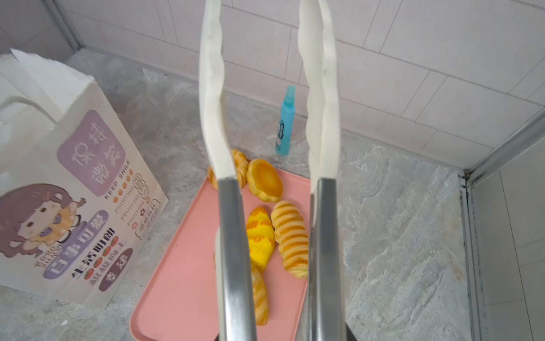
- What's the distance from my viewpoint to point (537,204)?
- 17.8 inches
- Taking depth into account, what's the distance between point (74,30) and point (252,150)?
- 25.3 inches
- Report the point-to-point distance between point (14,284) and point (426,112).
- 30.3 inches
- I'm wondering how far point (537,204) is from point (266,250).
- 21.4 inches
- nearer the camera? point (426,112) or point (14,284)
- point (14,284)
- Depth of point (74,30) from the viewer?
- 30.6 inches
- Which has more distance from the camera: point (252,150) or point (266,250)?
- point (252,150)
